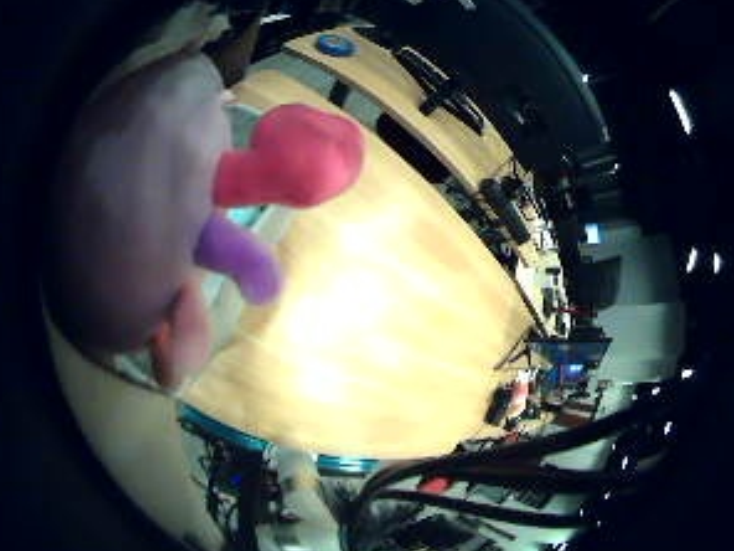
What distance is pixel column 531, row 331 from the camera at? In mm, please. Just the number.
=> 820
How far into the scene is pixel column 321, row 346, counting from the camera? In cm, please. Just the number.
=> 34.9
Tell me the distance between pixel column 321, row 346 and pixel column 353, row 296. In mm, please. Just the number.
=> 116
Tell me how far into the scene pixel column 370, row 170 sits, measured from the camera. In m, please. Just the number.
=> 0.402
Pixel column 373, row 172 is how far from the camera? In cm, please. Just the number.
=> 40.4
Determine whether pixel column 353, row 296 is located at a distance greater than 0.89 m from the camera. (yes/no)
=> no
